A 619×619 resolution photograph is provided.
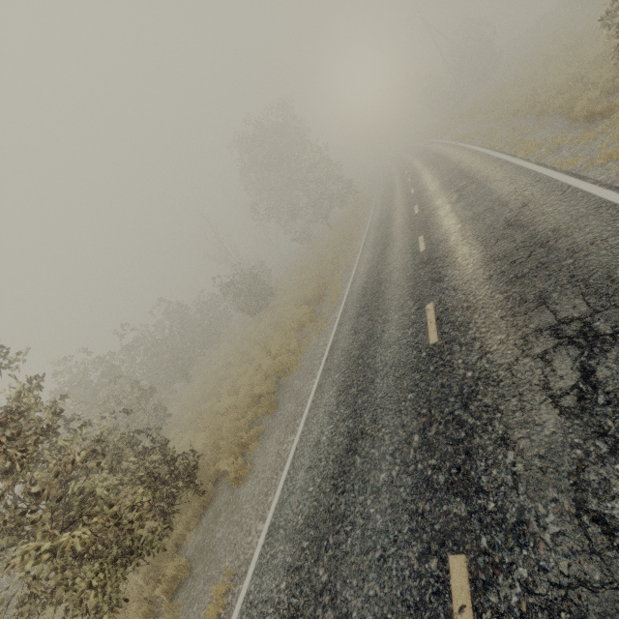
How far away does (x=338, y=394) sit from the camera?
23.3ft

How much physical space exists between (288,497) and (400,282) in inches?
252

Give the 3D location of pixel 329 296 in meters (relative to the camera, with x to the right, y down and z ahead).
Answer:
(0.98, -0.65, 15.30)

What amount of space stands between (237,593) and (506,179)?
1232 centimetres

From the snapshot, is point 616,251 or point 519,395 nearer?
point 519,395

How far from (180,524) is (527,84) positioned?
27852 millimetres

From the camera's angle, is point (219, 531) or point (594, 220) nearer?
point (594, 220)

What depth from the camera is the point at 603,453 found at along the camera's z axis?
9.35ft

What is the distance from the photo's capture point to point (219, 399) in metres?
15.4

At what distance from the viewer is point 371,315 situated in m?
9.07

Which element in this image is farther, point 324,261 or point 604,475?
point 324,261

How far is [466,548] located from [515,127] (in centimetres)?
1733

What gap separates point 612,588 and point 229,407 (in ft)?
41.4

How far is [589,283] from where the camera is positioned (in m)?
4.43

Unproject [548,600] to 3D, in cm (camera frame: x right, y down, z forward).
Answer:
(186, 225, 240)

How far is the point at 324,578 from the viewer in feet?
12.8

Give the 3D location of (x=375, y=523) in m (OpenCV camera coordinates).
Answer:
(0.84, 2.73, 3.94)

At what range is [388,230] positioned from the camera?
1566 cm

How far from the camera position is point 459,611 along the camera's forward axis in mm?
2713

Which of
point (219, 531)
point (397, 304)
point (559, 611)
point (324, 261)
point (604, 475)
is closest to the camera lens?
point (559, 611)

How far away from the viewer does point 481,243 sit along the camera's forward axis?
759 cm

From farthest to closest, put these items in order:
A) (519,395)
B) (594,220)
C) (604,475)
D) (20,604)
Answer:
(594,220), (20,604), (519,395), (604,475)
